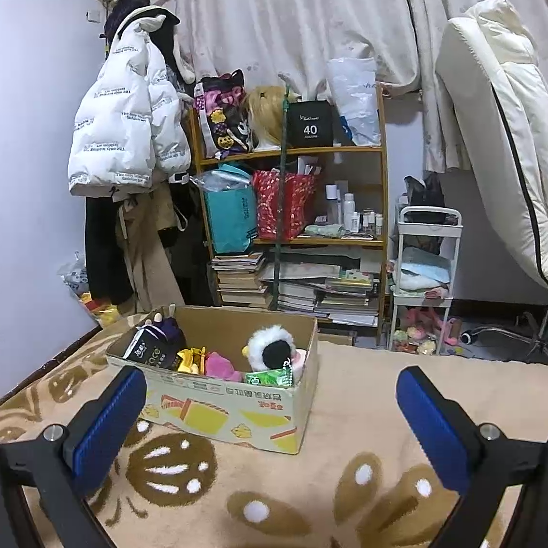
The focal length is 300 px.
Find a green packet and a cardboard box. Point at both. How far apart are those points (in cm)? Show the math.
Green packet: at (268, 377), depth: about 33.0 cm
Cardboard box: at (266, 418), depth: about 28.5 cm
Gap across the image: about 3.2 cm
Depth gap = 33.0 - 28.5 = 4.5 cm
Total distance = sqrt(gap across the image^2 + depth gap^2) = sqrt(3.2^2 + 4.5^2) = 5.5 cm
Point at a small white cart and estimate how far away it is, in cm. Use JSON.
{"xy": [408, 228], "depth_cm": 77.7}
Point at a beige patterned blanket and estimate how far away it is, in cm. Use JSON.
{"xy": [199, 512], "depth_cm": 24.0}
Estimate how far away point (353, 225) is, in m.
1.063
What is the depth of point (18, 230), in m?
0.887
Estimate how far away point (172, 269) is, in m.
1.198
